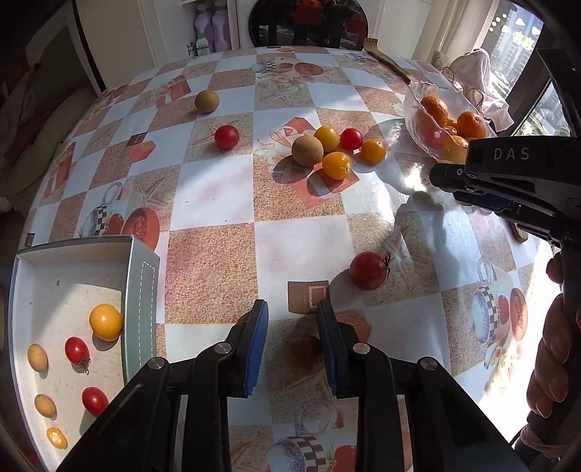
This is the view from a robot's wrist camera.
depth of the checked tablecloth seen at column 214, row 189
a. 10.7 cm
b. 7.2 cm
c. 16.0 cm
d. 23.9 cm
c
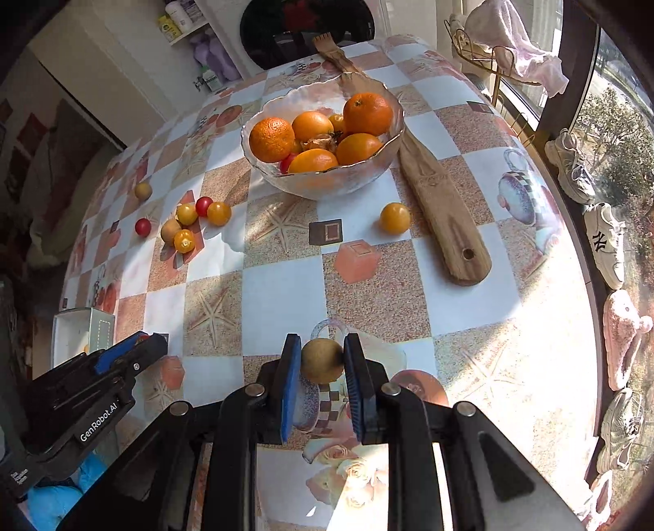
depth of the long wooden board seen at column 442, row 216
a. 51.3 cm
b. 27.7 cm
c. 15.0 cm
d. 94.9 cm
c
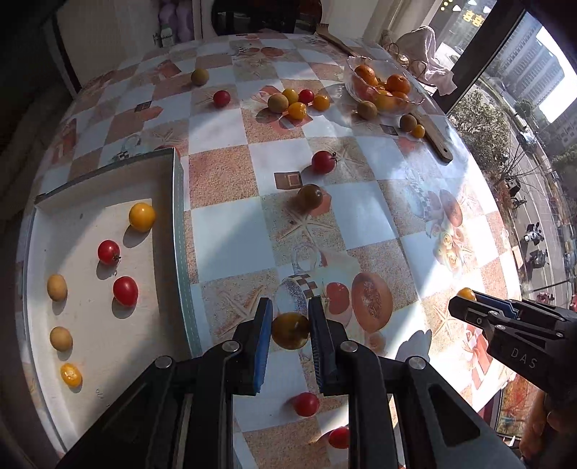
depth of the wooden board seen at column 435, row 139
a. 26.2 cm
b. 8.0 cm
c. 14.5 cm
a
